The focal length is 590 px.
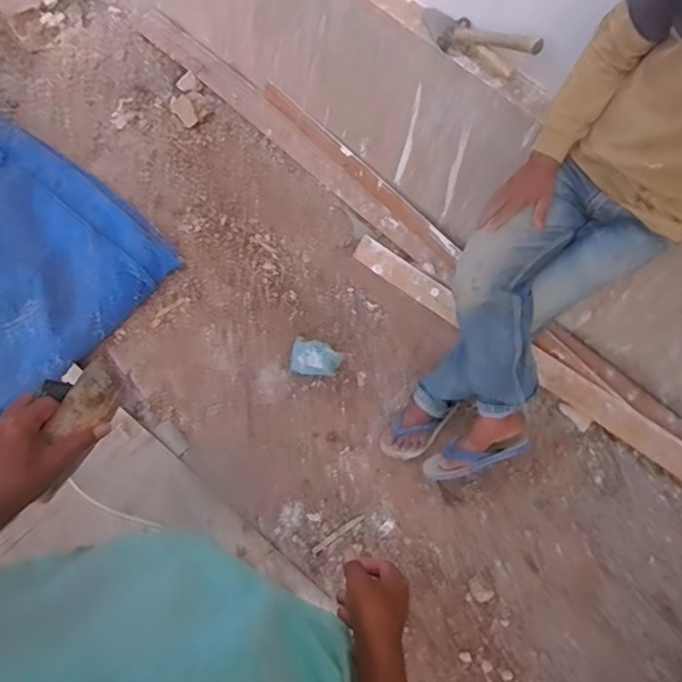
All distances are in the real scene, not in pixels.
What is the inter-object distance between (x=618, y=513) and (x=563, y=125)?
99.4cm

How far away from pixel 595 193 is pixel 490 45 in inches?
20.99

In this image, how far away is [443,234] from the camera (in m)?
1.913

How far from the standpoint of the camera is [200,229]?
2031 millimetres

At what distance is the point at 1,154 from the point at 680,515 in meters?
2.425

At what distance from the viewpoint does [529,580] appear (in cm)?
143.0

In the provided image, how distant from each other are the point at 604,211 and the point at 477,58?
582mm

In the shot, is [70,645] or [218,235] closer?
[70,645]

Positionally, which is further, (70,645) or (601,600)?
(601,600)

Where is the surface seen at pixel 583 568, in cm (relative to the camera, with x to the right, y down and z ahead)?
(61.4, 57.5, 148.8)

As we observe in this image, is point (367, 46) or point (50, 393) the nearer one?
point (50, 393)

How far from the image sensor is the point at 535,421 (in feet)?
5.608

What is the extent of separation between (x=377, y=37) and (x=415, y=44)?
146 millimetres

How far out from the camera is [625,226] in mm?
1168

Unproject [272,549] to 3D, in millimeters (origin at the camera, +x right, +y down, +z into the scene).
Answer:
(-166, 507, 1428)

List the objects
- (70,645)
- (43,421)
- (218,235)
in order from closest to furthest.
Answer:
(70,645) → (43,421) → (218,235)

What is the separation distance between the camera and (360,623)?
585 millimetres

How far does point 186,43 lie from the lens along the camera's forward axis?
246.1cm

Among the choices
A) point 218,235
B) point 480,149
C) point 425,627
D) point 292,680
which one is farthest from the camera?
point 218,235

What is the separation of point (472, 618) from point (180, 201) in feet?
5.327

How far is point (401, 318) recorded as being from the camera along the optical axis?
182.6cm

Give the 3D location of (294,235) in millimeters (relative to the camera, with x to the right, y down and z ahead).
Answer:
(-158, -359, 2013)

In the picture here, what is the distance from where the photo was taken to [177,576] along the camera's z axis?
0.445 m
